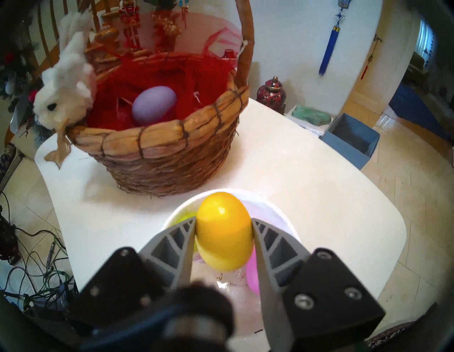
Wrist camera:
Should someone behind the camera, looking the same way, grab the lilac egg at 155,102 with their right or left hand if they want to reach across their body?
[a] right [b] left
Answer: [a] right
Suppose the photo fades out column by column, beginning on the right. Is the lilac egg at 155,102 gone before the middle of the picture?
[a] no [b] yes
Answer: [a] no
